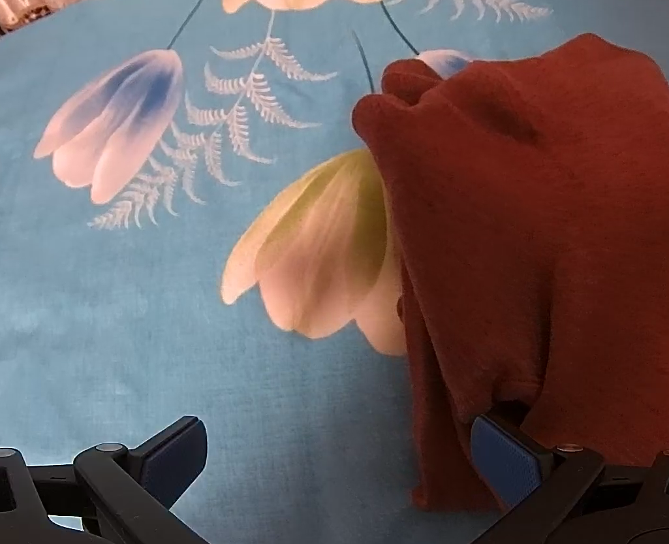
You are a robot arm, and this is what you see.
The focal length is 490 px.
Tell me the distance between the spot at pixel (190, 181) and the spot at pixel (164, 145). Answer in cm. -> 4.6 centimetres
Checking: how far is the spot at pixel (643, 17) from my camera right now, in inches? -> 13.6 inches
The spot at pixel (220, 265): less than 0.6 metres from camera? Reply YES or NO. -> YES
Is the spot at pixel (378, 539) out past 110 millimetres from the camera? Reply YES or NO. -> YES
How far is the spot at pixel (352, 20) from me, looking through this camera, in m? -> 0.370 metres
